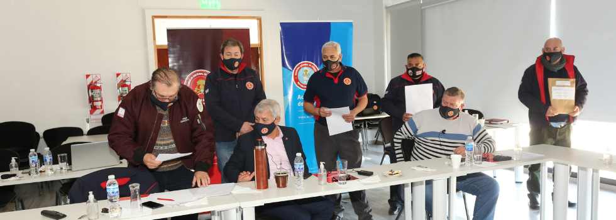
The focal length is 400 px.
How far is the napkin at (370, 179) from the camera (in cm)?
255.7
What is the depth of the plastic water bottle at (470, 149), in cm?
287.1
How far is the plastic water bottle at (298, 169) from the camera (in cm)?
240.6
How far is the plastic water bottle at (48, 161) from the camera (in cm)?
339.1
